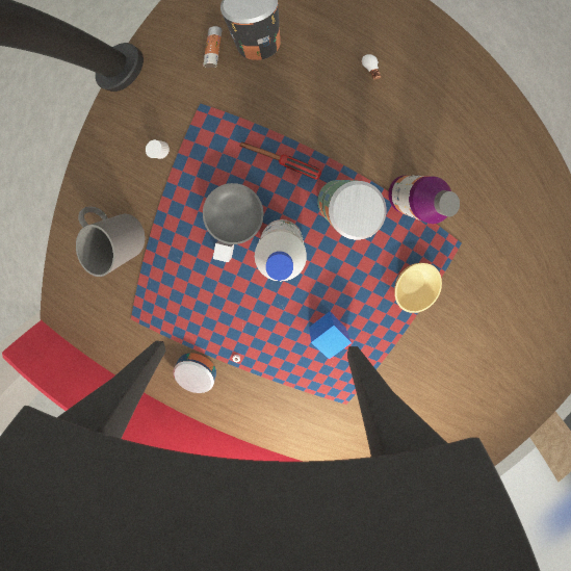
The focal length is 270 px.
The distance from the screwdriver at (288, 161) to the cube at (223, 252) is 0.16 meters.
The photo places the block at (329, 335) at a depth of 0.42 meters.
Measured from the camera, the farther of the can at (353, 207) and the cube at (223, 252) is the cube.
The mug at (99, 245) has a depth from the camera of 0.38 meters.
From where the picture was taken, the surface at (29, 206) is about 1.01 meters away.
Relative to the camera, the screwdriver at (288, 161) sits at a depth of 0.35 meters.
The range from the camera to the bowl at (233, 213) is 0.39 meters.
